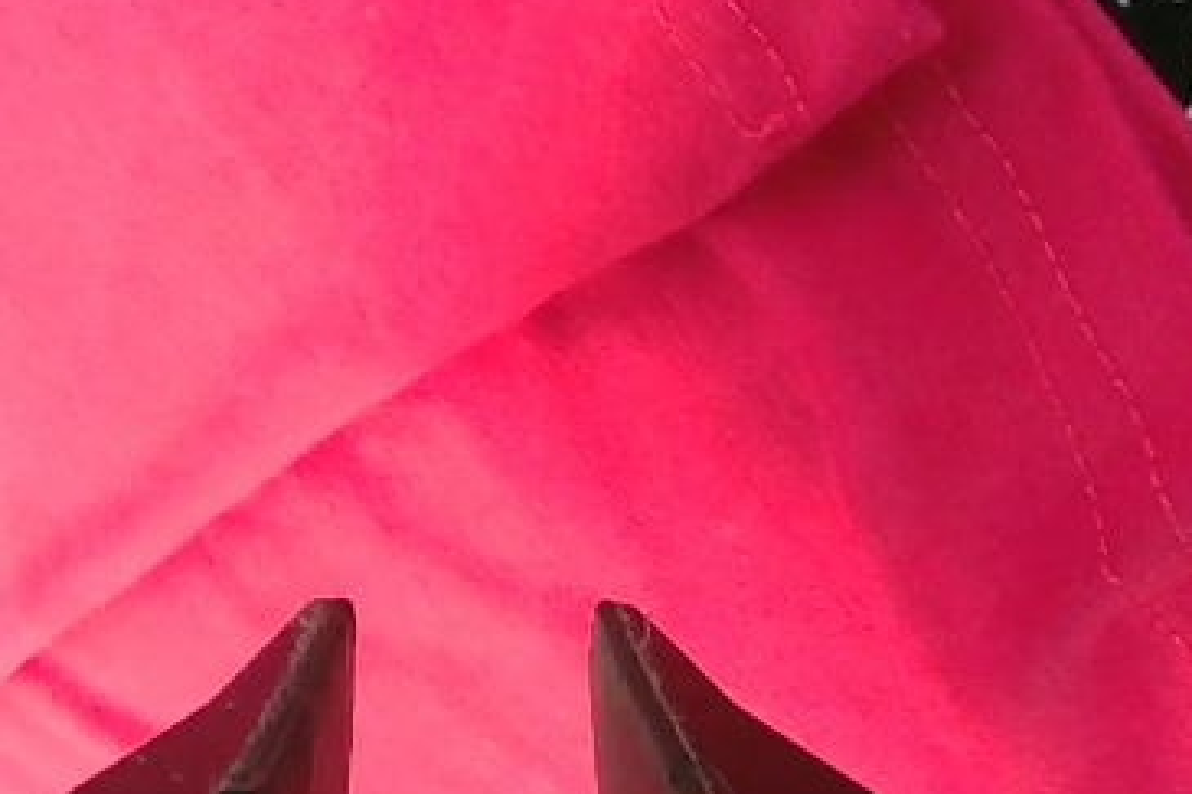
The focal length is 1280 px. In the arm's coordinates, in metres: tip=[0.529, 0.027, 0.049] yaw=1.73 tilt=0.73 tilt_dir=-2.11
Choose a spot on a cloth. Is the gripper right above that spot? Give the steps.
Cloth: pixel (465, 148)
Where the gripper would land: (616, 516)
Error right in the image ≈ -0.018 m
Error up in the image ≈ 0.051 m
Image right, in the arm's axes = (cos(yaw), sin(yaw)) = (cos(1.73), sin(1.73)) = (-0.159, 0.987)
Image up, in the arm's axes = (-sin(yaw), cos(yaw)) = (-0.987, -0.159)
Move = error right × image right + error up × image up = -0.018 × (-0.159, 0.987) + 0.051 × (-0.987, -0.159) = (-0.047, -0.026) m
Goal = tip + move = (0.529, 0.027) + (-0.047, -0.026) = (0.482, 0.001) m
Length of the move = √((-0.047)² + (-0.026)²) = 0.054 m
Lined up (within 0.02 m)? 0.054 ≥ 0.02, so no
